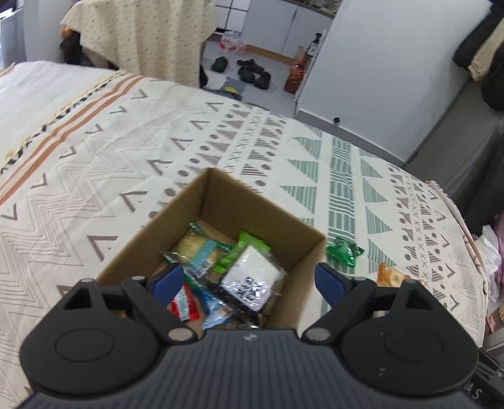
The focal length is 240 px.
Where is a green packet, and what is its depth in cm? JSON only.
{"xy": [343, 250], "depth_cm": 32.0}
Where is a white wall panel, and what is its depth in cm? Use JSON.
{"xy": [378, 69], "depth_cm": 108.4}
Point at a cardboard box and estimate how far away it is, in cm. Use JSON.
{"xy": [258, 201], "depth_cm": 24.8}
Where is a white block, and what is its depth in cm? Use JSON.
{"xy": [255, 277], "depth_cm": 23.3}
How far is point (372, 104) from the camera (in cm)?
126.7
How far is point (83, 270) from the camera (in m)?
0.229
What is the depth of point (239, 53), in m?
2.014
